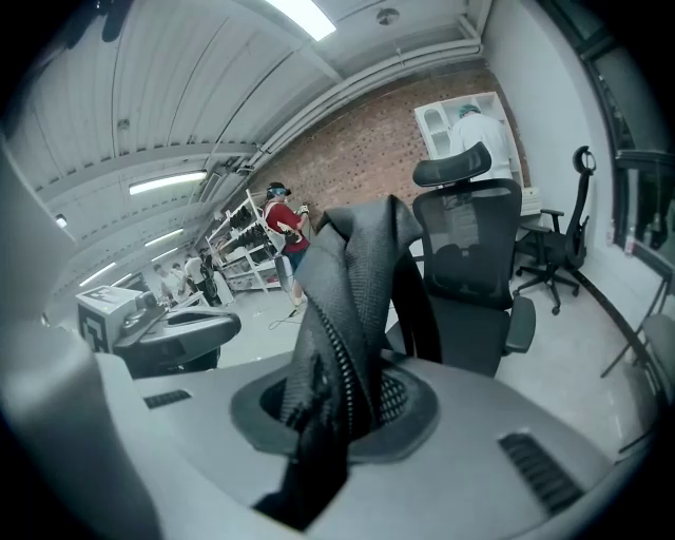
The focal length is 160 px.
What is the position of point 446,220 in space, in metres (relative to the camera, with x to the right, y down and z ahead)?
(0.532, -0.232, 0.671)

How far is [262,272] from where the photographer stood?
3.347 m

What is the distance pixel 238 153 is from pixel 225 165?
1.896 ft

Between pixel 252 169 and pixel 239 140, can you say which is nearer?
pixel 239 140

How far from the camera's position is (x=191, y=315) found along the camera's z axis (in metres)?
0.146

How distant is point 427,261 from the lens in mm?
806

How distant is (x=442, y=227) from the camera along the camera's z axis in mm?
696

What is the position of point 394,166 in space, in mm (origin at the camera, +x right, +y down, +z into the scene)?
(751, -1335, 1799)

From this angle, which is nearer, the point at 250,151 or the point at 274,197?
the point at 274,197

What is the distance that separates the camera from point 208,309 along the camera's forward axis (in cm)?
16.2

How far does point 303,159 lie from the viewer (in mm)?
2288

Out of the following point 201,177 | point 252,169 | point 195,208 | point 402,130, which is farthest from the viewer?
point 195,208

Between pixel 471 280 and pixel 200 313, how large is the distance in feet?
3.086

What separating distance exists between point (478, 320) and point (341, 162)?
2.407 metres

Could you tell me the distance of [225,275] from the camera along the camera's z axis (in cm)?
414.1

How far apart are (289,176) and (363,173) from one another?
135.1cm

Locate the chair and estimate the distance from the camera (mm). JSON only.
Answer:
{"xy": [469, 285], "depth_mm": 648}

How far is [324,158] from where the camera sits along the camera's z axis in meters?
2.147
